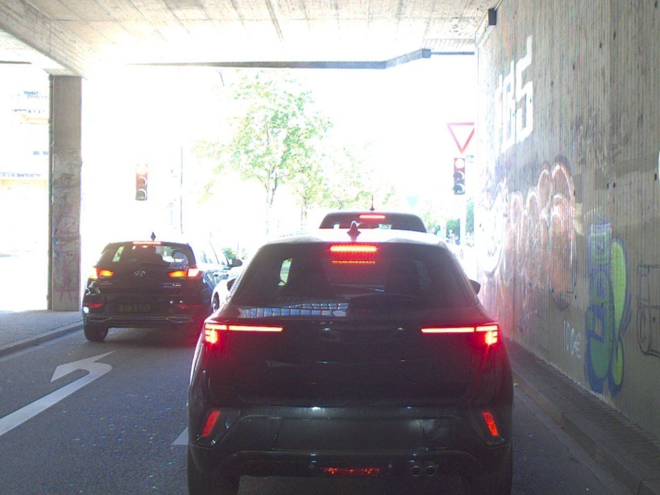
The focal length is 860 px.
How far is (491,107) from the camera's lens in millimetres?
14136

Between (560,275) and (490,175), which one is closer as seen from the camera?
(560,275)

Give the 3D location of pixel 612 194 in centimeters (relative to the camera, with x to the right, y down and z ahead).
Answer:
(243, -44, 726)

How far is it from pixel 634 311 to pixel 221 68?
12524 mm

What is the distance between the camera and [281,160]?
187ft

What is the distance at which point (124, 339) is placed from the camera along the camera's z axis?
12054 mm

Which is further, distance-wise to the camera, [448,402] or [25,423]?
[25,423]

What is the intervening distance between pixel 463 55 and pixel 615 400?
10.5m

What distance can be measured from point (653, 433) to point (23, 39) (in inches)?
414

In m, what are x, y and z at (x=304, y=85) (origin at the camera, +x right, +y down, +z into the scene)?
(-1.68, -10.44, 58.40)

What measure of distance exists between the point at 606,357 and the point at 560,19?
3780mm

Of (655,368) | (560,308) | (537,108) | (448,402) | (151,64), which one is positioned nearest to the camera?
(448,402)

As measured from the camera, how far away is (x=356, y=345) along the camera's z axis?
14.2ft

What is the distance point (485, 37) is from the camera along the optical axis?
14.4 metres

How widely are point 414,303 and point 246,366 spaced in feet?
2.94

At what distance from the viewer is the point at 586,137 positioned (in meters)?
8.15

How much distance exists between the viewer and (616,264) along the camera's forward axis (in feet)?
23.8

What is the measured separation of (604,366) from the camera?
7544mm

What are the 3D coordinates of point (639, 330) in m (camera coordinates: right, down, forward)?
(2.45, 0.63, 6.67)

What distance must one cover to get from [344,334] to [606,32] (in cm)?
462

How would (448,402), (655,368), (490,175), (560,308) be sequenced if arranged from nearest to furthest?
(448,402)
(655,368)
(560,308)
(490,175)

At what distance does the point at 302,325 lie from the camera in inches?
170

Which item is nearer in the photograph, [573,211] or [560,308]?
[573,211]
